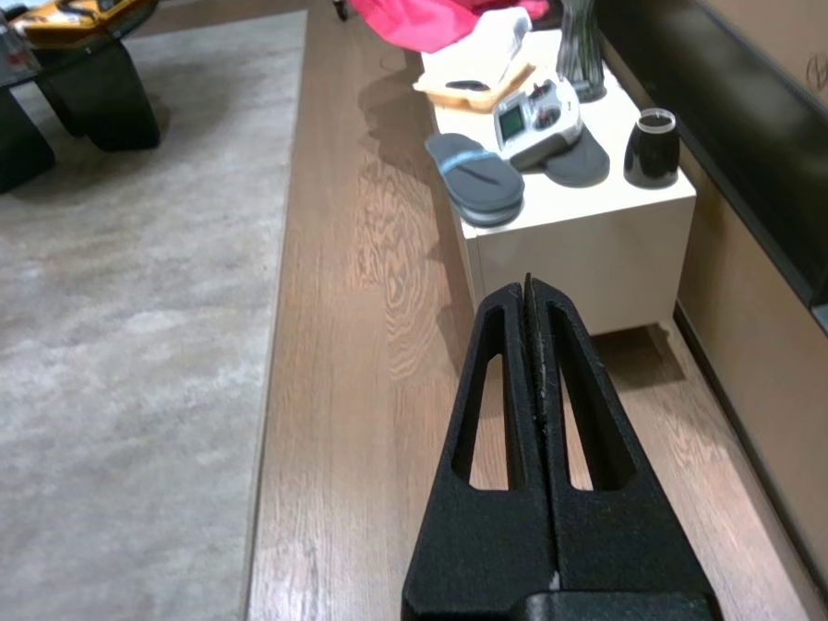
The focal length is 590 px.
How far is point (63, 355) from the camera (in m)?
1.413
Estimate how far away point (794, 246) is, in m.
0.837
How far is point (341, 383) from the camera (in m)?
1.272
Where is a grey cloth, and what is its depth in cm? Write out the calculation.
Location: (485, 182)
Endpoints: (448, 189), (505, 162)
Size in pixels = sqrt((505 - 448)^2 + (189 - 162)^2) = 63 px
Physical size: about 10.9 cm
Distance = focal length * physical size / size in pixels = 590 * 10.9 / 63 = 102.1 cm
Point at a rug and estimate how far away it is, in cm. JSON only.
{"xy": [82, 288], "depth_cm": 157.9}
